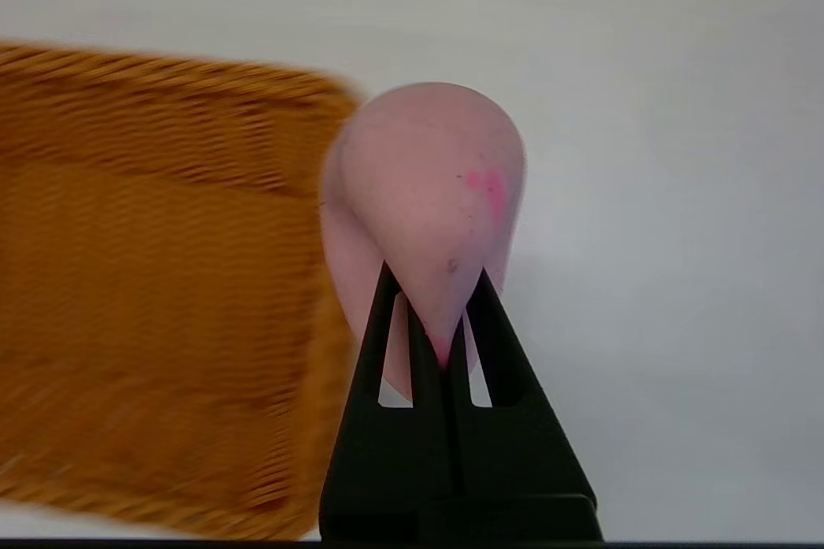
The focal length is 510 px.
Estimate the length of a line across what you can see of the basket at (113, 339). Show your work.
True span ≈ 19.6 cm
Opposite edges: (84, 511), (123, 54)
Span in the image = √((123 − 84)² + (511 − 54)²) = 459 px
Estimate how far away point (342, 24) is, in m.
0.302
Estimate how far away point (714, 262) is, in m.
0.273
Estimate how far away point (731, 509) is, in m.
0.263
